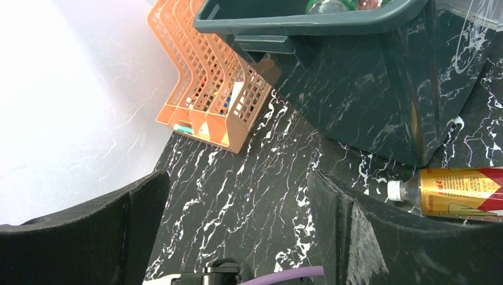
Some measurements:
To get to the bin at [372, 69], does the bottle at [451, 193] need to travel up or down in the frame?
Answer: up
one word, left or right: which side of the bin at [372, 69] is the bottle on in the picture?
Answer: right
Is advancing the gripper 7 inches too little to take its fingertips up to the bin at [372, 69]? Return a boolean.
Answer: false
